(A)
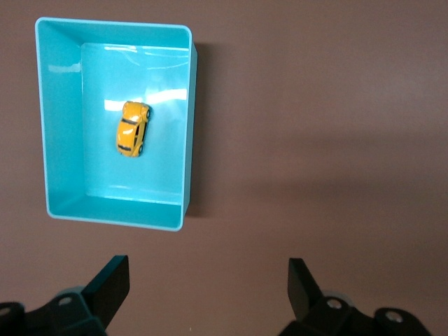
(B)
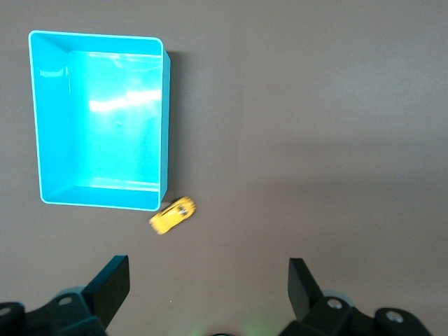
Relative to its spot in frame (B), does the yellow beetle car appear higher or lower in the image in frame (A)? higher
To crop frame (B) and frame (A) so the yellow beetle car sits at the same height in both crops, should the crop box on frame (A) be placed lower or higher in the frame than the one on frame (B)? higher
